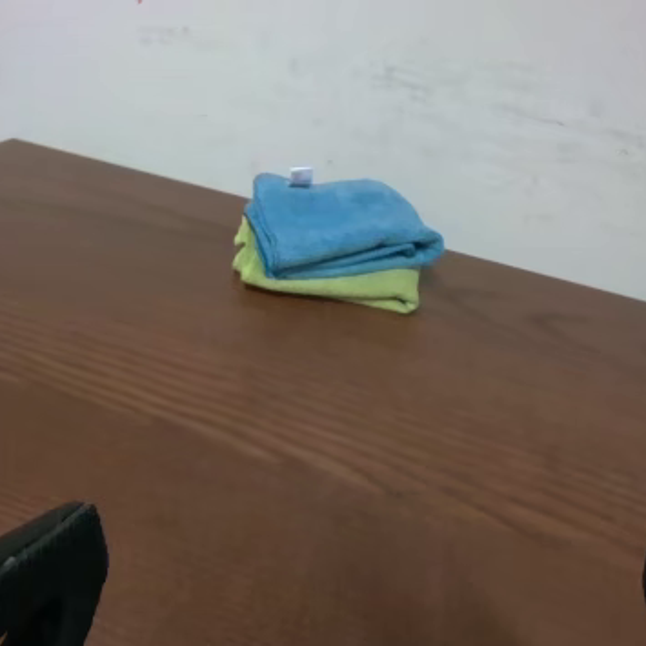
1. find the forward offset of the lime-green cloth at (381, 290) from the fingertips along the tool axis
14.7 inches
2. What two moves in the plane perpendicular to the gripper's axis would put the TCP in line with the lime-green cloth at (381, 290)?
right: 0.3 inches, down: 4.4 inches
